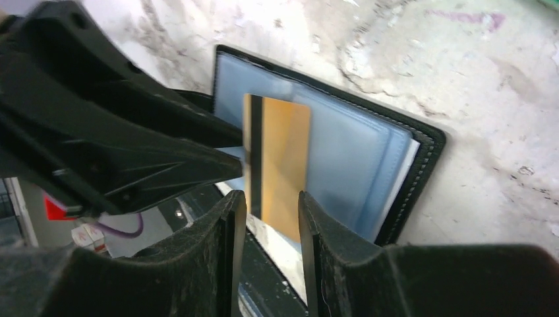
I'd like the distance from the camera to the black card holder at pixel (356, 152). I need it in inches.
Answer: 5.5 inches
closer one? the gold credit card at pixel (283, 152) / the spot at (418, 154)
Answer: The spot at (418, 154)
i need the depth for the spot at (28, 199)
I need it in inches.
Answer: 73.2 inches
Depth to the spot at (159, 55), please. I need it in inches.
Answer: 10.7 inches
